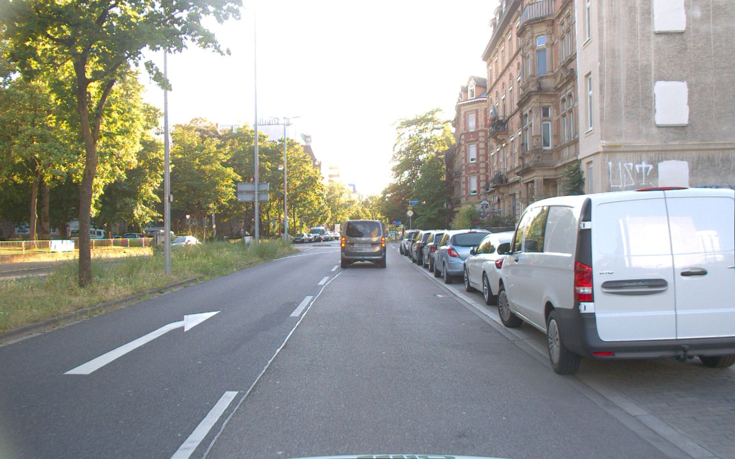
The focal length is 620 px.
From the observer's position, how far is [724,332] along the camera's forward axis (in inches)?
231

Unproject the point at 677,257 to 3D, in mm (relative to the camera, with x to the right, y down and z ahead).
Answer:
(2877, 290, 5850)

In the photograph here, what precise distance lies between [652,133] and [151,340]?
75.4 ft

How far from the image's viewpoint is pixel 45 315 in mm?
9543

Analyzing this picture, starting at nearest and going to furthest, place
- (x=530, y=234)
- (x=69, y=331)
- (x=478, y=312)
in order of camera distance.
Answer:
(x=530, y=234) → (x=69, y=331) → (x=478, y=312)

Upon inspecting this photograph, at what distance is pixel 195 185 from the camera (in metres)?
61.2

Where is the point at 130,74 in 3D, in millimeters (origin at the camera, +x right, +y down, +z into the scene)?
(-5586, -3320, 14196)

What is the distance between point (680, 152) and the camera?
2545cm

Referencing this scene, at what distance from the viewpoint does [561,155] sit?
3197 cm

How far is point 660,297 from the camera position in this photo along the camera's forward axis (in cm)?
536

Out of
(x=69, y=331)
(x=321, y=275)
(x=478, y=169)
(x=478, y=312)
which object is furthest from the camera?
(x=478, y=169)

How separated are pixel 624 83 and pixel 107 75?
20606mm

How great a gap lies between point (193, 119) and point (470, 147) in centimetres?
3511

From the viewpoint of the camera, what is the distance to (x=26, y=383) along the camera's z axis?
6072 millimetres

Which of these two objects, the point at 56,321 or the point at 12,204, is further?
the point at 12,204

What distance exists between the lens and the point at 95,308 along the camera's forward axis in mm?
10940

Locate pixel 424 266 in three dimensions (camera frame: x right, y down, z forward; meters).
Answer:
(2.14, 1.64, 26.01)

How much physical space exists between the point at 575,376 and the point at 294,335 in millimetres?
4056

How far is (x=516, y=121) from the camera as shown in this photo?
4278 cm

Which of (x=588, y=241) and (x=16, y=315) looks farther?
(x=16, y=315)

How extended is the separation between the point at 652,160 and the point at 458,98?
55.3 meters

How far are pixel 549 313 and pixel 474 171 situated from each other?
66153mm

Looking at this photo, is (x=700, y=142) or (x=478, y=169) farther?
(x=478, y=169)
